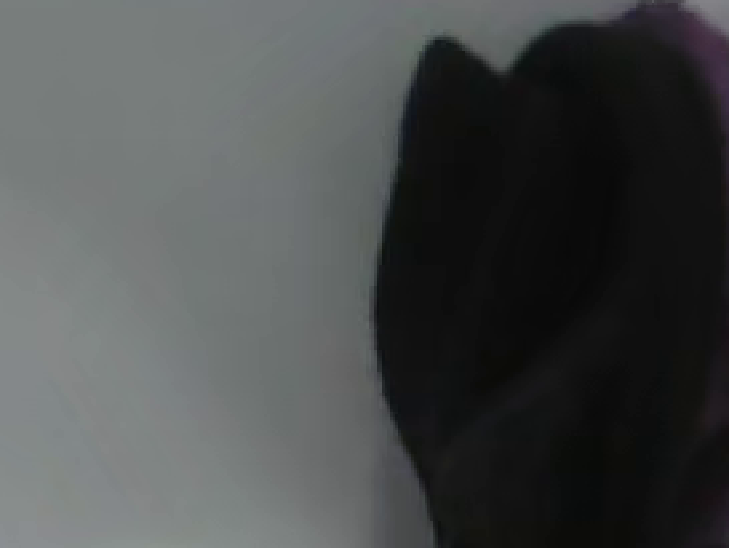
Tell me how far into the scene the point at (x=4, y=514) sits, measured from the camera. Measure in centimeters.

16.7 centimeters

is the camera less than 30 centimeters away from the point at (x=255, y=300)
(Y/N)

Y

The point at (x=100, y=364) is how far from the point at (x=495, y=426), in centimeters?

6.4 centimeters

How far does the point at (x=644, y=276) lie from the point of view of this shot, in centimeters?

10.2 centimeters

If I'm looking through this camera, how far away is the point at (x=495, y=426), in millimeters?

105 millimeters

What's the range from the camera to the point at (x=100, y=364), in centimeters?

15.7 centimeters

